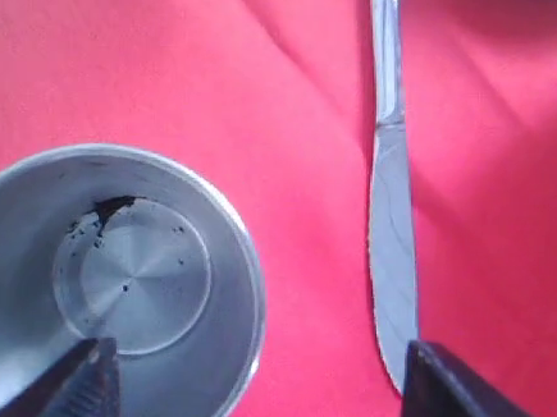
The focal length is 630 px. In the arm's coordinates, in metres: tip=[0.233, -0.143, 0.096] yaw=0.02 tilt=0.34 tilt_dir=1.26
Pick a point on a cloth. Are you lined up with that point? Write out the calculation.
Cloth: pixel (215, 54)
Where the gripper would land: (252, 346)
Offset right in the picture ~ -0.004 m
Offset up in the picture ~ 0.087 m
Picture right, in the arm's axes = (cos(yaw), sin(yaw)) = (cos(0.02), sin(0.02)) = (1.000, 0.020)
Picture up, in the arm's axes = (-sin(yaw), cos(yaw)) = (-0.020, 1.000)
Move = offset right * picture right + offset up * picture up = -0.004 * (1.000, 0.020) + 0.087 * (-0.020, 1.000) = (-0.006, 0.087) m
Goal = tip + move = (0.233, -0.143) + (-0.006, 0.087) = (0.227, -0.056) m
Distance to move = sqrt((-0.006)**2 + 0.087**2) = 0.087 m
Lined up (within 0.02 m)? 0.087 >= 0.02, so no
